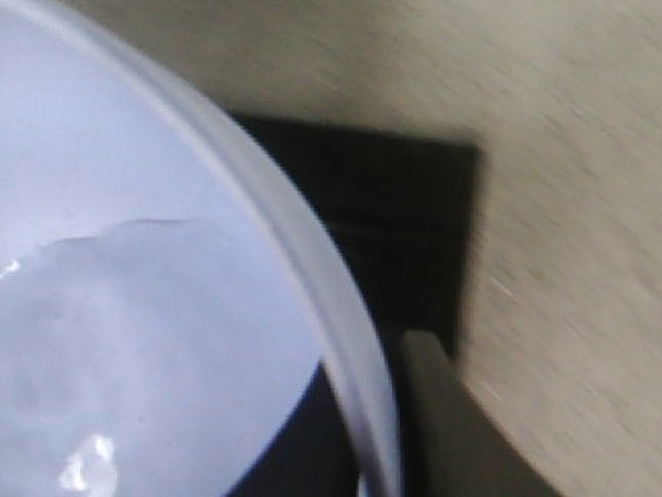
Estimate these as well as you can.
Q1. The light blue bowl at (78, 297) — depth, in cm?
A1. Roughly 15.9 cm.

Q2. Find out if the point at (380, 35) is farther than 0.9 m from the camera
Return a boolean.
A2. false

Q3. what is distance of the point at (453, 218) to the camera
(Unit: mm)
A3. Its depth is about 329 mm.

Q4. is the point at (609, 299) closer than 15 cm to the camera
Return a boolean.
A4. false

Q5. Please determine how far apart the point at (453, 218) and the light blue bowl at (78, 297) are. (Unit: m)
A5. Around 0.202 m, point to point.

